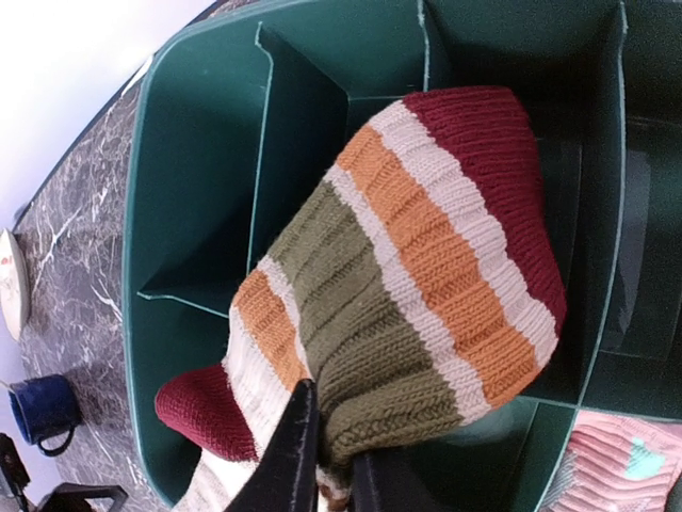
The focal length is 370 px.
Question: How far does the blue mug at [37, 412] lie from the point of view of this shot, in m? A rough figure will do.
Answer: 0.33 m or so.

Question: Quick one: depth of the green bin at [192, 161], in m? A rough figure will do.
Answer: Around 0.17 m.

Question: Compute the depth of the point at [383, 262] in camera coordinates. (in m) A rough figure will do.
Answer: Depth: 0.08 m.

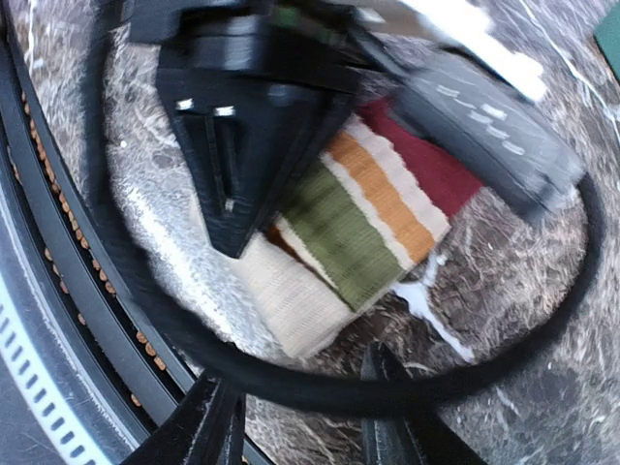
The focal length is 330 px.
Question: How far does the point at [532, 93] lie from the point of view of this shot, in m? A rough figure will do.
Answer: 0.06 m or so.

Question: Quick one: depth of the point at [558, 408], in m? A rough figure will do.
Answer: Around 0.14 m.

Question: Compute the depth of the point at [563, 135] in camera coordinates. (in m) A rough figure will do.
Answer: Depth: 0.17 m.

